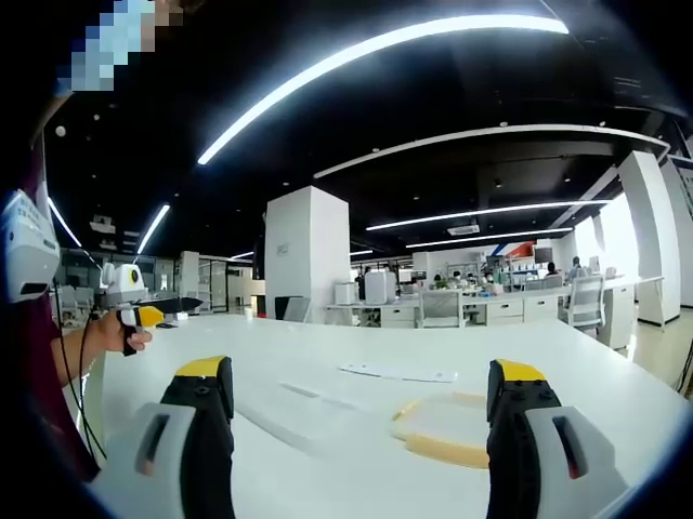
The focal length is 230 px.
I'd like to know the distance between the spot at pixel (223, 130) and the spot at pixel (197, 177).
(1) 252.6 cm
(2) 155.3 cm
2
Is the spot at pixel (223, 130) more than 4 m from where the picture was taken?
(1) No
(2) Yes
1
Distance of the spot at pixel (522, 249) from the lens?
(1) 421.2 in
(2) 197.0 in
2
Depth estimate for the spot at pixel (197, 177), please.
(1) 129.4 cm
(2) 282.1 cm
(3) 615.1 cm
2
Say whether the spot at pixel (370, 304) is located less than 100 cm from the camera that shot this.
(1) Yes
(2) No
2
